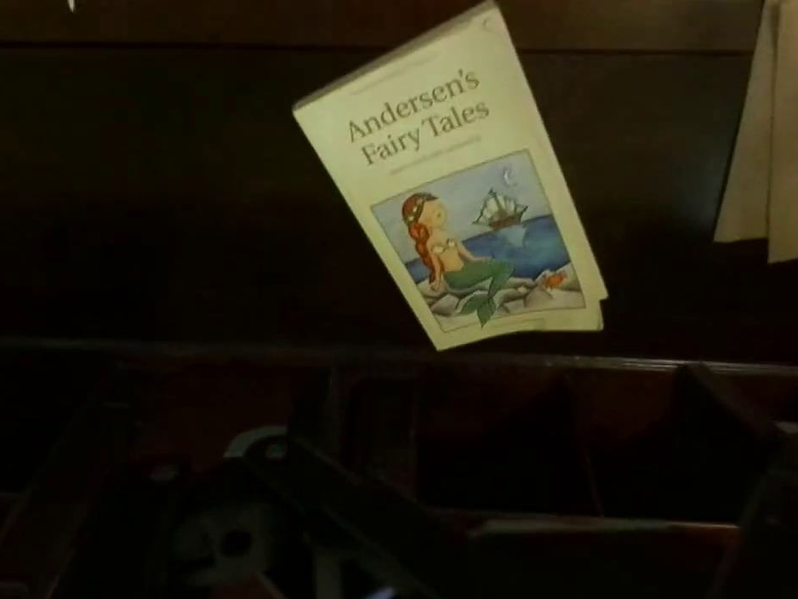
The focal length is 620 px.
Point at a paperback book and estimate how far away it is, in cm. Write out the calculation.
Position in the image: (455, 188)
Opposite edges: (391, 52), (540, 330)
Apparent size = √((540 − 391)² + (330 − 52)²) = 315 px
Actual size ≈ 20.7 cm
Depth = focal length × actual size / apparent size = 620 × 20.7 / 315 = 40.7 cm
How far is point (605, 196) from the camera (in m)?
0.400
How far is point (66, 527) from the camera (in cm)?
38.4
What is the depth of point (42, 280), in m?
0.464
